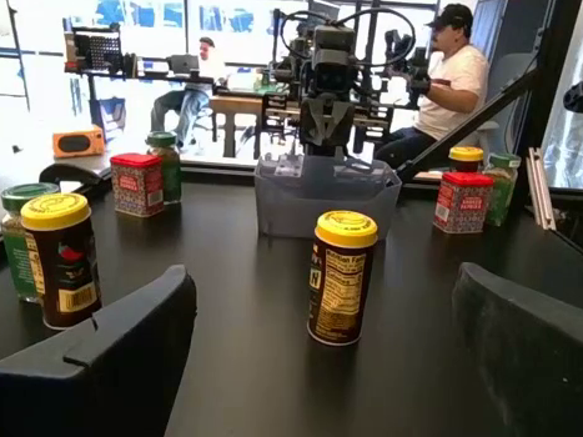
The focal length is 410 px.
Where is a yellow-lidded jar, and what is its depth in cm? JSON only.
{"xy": [346, 231], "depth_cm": 33.6}
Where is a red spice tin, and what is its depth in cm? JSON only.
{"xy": [462, 204], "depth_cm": 59.5}
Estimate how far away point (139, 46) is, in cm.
327.2
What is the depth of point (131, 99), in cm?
331.8
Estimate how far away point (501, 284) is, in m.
0.091
